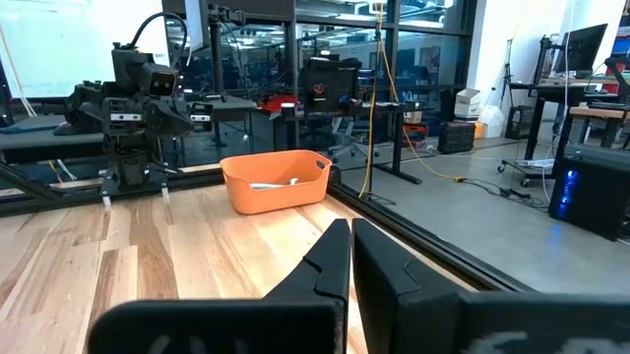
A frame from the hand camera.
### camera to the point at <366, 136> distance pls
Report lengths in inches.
160.7 in

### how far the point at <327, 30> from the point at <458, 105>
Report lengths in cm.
269.9 cm

